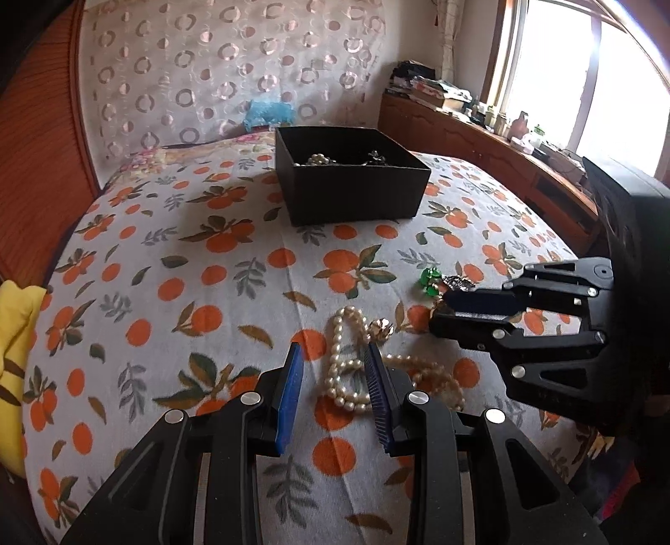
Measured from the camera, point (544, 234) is 30 cm away.
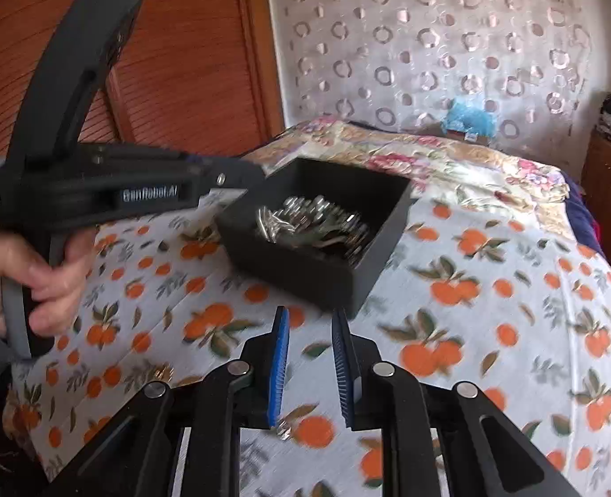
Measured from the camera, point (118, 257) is 29 cm away.
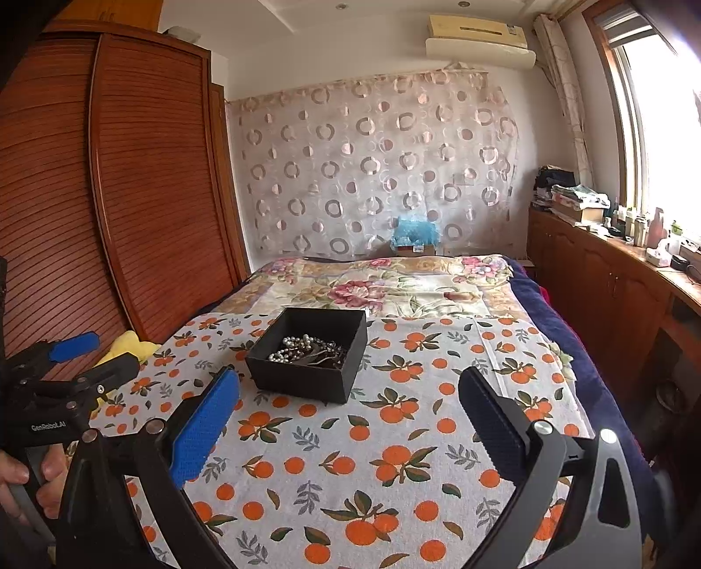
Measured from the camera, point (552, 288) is 150 cm away.
